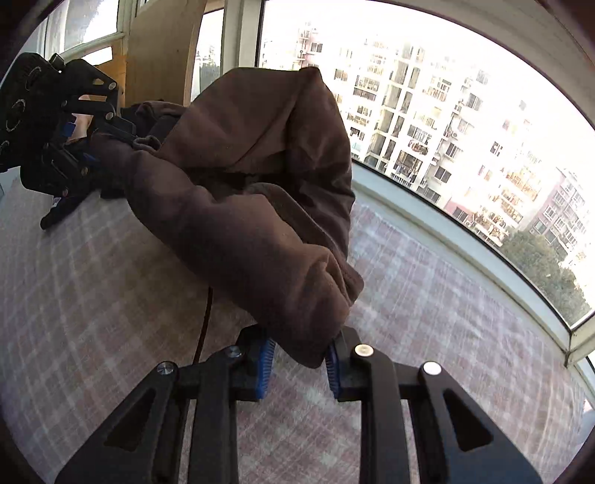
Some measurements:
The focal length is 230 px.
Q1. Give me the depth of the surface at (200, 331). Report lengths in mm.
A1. 192 millimeters, roughly.

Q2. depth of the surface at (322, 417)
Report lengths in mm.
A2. Looks like 155 millimeters.

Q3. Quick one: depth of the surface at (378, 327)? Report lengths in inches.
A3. Roughly 7.5 inches.

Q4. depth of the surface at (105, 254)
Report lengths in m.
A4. Maybe 0.224 meters.

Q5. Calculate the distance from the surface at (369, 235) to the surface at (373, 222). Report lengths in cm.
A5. My estimate is 2.7 centimeters.

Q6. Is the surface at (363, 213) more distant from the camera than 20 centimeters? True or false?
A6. true

